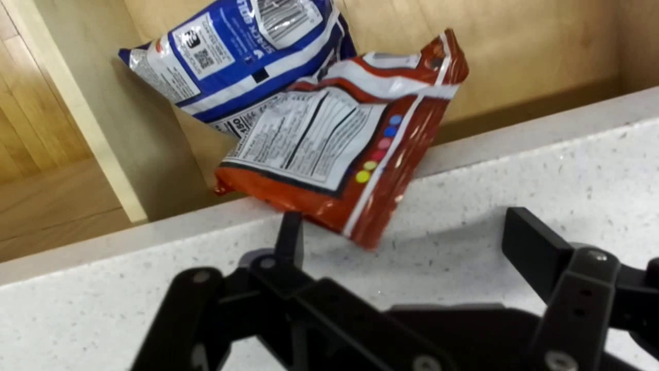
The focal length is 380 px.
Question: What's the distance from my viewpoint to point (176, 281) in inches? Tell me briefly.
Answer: 4 in.

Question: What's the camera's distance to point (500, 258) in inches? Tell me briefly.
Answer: Roughly 7 in from the viewpoint.

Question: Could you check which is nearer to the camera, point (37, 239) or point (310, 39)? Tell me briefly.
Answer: point (310, 39)

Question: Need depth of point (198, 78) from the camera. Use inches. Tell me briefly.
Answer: Around 9 in.

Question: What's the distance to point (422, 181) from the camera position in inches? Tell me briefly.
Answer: About 6 in from the camera.

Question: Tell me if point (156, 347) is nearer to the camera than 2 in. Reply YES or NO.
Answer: NO.

